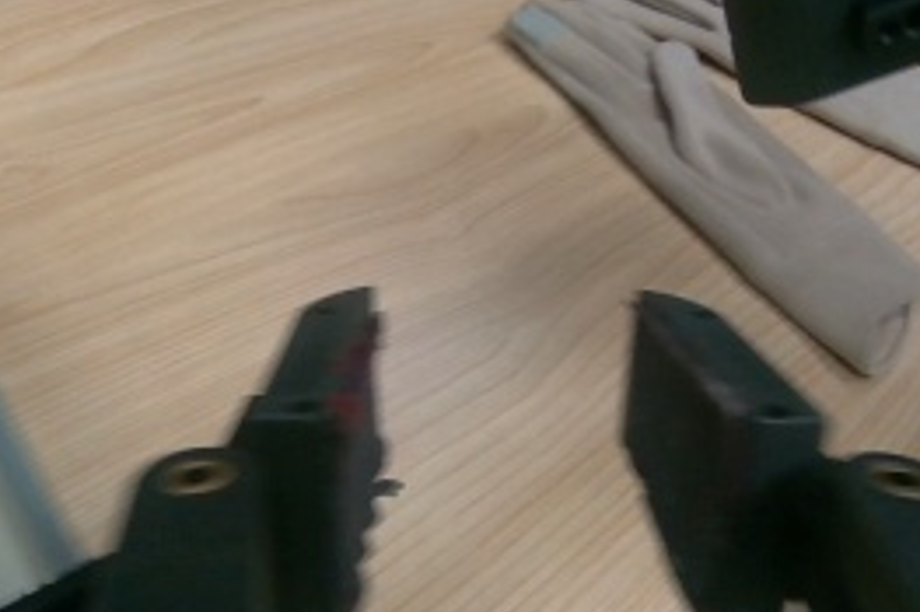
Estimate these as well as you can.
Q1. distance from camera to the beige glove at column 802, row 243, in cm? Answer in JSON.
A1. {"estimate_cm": 32}

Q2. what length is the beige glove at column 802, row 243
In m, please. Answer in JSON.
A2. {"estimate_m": 0.23}

